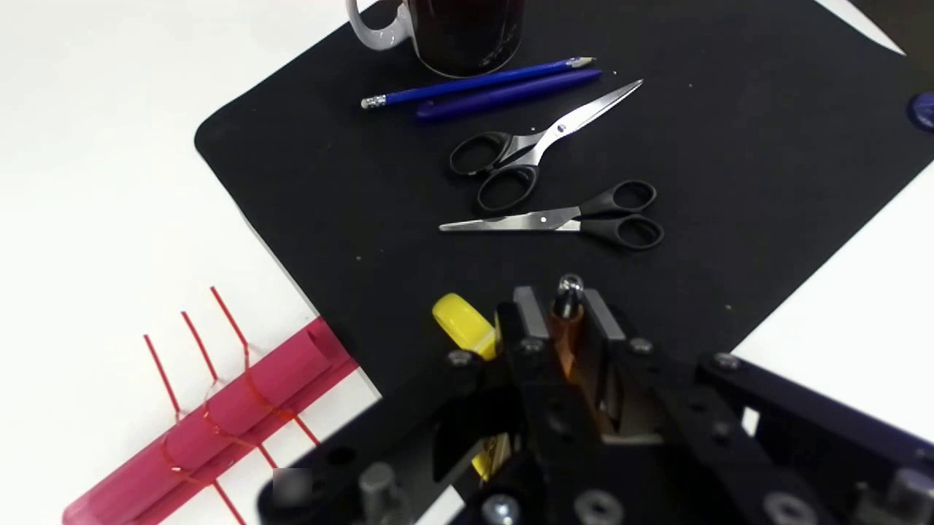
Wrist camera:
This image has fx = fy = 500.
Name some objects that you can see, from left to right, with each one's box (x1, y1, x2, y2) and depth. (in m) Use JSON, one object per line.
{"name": "pink rolled tube", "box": [63, 330, 330, 525], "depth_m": 0.285}
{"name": "black desk mat", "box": [196, 0, 934, 393], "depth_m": 0.350}
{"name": "dark mug", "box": [346, 0, 525, 77], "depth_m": 0.342}
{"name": "blue pen", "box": [360, 57, 596, 109], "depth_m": 0.370}
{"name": "blue pen", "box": [416, 69, 602, 122], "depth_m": 0.359}
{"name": "black handled scissors", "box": [439, 180, 664, 252], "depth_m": 0.334}
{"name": "black handled scissors", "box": [449, 79, 643, 213], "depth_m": 0.350}
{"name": "dark blue plastic object", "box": [908, 93, 934, 133], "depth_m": 0.344}

